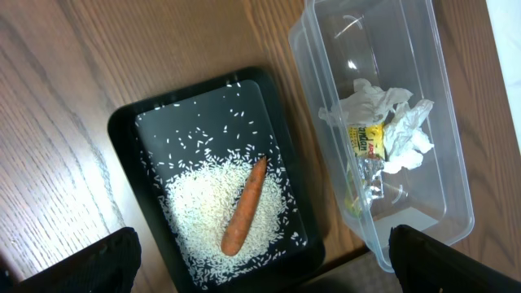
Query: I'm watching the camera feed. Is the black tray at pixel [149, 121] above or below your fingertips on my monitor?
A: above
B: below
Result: A
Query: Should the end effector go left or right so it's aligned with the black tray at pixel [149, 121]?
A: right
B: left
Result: B
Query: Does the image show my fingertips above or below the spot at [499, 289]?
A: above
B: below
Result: A
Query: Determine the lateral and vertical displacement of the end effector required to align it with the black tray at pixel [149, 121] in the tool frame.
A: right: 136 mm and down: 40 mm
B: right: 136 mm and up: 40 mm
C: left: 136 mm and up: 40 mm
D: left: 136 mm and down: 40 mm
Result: D
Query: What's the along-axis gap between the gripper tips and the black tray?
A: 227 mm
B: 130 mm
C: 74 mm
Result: A
